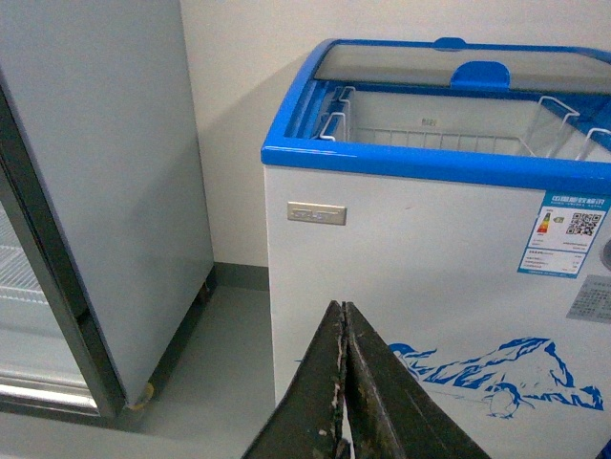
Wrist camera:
point (609, 217) z-depth (millimeters):
389
point (285, 404) z-depth (millimeters):
65
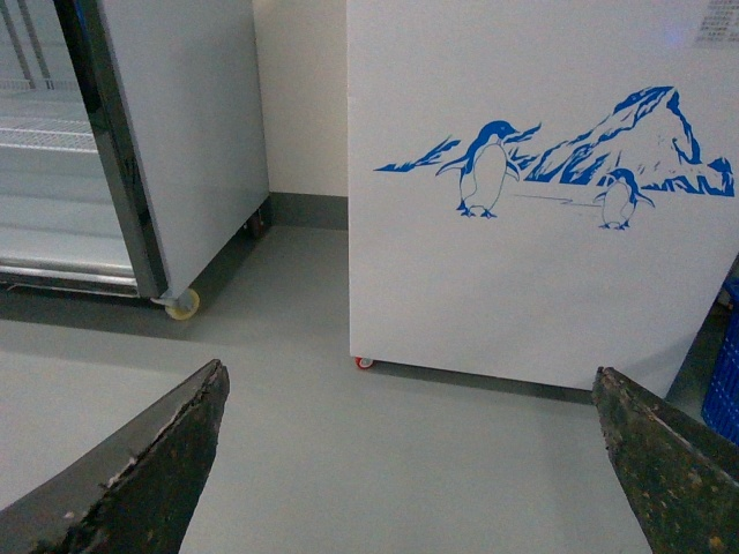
point (472, 161) z-depth (millimeters):
533
point (684, 515) z-depth (millimeters):
73
